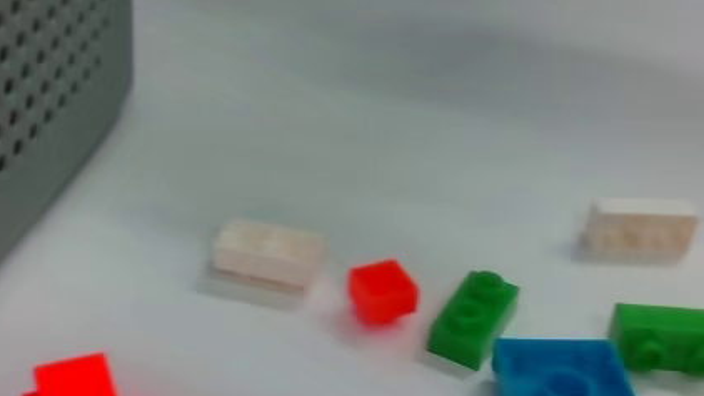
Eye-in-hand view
Which side of the pale block at [256, 251], left or right from the camera's view, can a gripper come in from sideways with no risk of bumping the green block at [471, 321]?
=> left
If this photo were flipped top-to-bottom, which side of the green block at [471, 321] would the pale block at [256, 251] be on: left or right?
=> left
If a horizontal line swept down the image from its top edge, which would it touch first, the pale block at [256, 251] or the green block at [471, 321]?
=> the pale block
